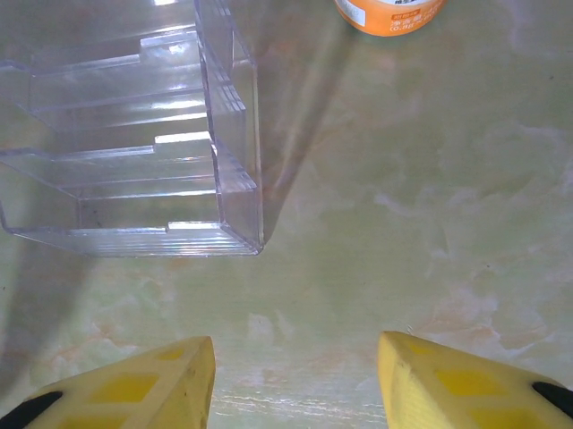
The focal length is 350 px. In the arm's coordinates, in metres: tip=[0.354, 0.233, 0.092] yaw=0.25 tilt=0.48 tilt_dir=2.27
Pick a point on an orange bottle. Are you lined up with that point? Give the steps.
Orange bottle: at (385, 18)
Going straight down, the gripper lands at: (330, 288)
Gap right in the image ≈ 0.028 m
Gap up in the image ≈ 0.115 m
Image right, in the arm's axes = (cos(yaw), sin(yaw)) = (cos(0.25), sin(0.25)) = (0.969, 0.247)
Image up, in the arm's axes = (-sin(yaw), cos(yaw)) = (-0.247, 0.969)
Move = gap right * image right + gap up * image up = 0.028 * (0.969, 0.247) + 0.115 * (-0.247, 0.969) = (-0.001, 0.118) m
Target = tip + move = (0.354, 0.233) + (-0.001, 0.118) = (0.353, 0.351) m
Distance to move = sqrt((-0.001)^2 + 0.118^2) = 0.118 m
Lined up (within 0.02 m)? 0.118 >= 0.02, so no
